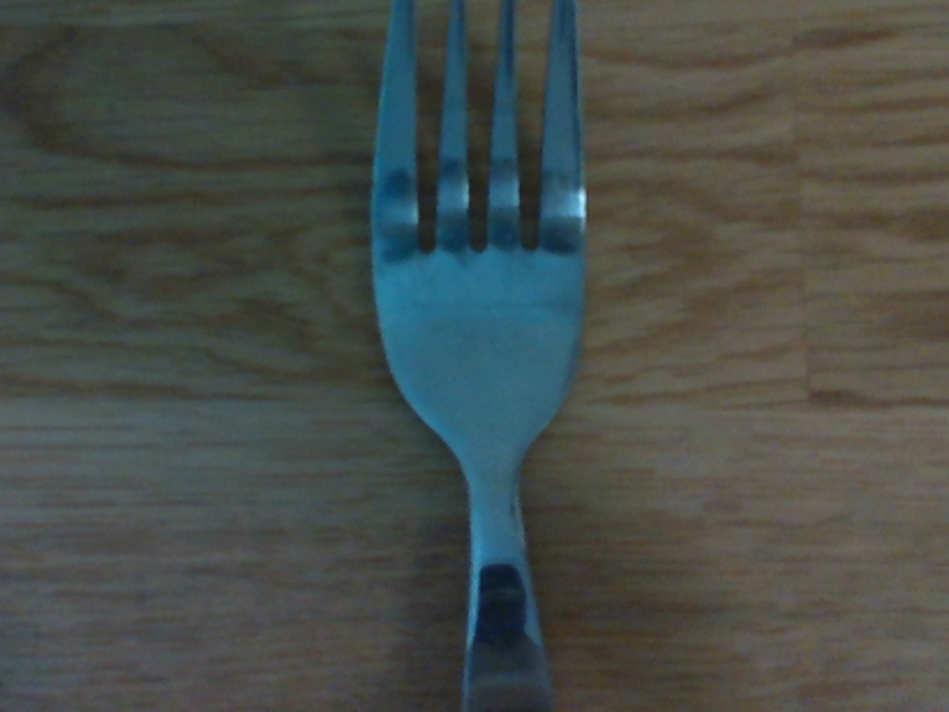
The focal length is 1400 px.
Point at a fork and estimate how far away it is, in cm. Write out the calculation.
Location: (481, 327)
Edge pixels: (393, 374), (571, 374)
Span in the image = 571 - 393 = 178 px
Real span ~ 2.2 cm
Distance = focal length * real span / span in the image = 1400 * 2.2 / 178 = 17.3 cm
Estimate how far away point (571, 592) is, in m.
0.176
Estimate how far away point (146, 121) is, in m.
0.187
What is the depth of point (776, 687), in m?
0.174
